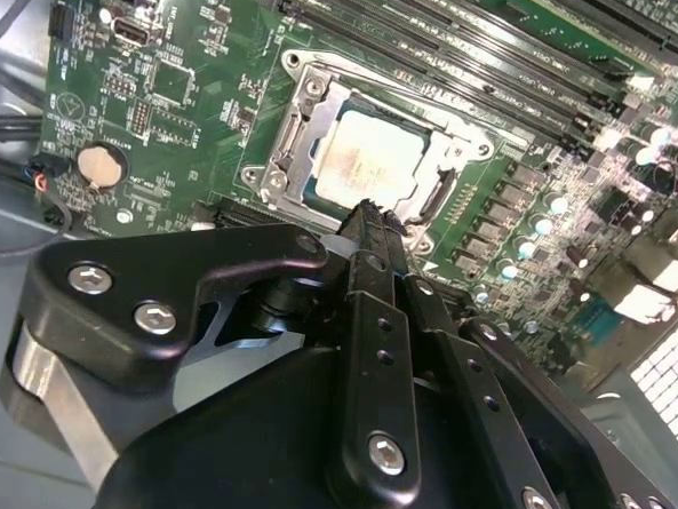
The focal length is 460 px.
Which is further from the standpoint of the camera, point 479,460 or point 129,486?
point 479,460

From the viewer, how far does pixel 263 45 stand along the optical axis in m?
0.188

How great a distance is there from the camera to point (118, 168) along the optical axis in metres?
0.210

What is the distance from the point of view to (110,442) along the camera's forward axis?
0.060 meters

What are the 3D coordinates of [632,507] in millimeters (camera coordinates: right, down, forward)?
(51, 44, 78)

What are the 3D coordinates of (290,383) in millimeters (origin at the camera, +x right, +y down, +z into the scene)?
(-8, 21, 75)

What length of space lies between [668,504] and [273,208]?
0.179 metres

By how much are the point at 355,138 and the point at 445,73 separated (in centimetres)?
4.6

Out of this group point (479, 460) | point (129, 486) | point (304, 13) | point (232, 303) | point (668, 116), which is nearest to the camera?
point (129, 486)

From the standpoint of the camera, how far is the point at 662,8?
0.179 meters

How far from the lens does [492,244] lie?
23.2cm

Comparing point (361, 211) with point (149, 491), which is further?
point (361, 211)

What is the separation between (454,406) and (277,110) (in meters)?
0.157

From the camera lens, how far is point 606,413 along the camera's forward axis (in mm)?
218

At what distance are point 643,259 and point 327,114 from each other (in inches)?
6.61

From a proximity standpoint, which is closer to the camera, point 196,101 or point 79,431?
point 79,431

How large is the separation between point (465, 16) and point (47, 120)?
0.188 meters

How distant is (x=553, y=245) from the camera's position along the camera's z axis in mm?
233

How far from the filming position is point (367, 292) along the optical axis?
0.104 meters

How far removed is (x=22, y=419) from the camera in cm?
7.7

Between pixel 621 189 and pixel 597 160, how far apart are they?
3.7 centimetres

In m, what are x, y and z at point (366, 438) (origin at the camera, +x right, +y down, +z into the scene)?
(0.004, 0.026, 0.063)

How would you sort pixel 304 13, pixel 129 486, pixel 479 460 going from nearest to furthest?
pixel 129 486
pixel 479 460
pixel 304 13
